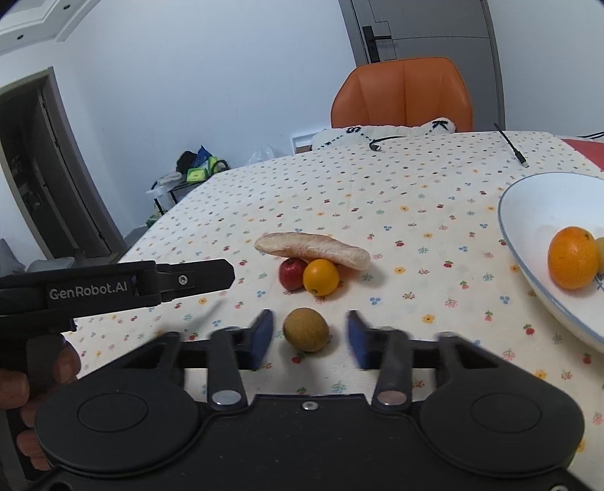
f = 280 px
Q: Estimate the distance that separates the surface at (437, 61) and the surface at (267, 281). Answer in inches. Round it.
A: 34
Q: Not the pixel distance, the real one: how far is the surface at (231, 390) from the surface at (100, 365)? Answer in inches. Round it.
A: 9
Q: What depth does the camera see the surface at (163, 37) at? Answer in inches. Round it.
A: 53
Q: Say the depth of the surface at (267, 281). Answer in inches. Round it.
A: 9
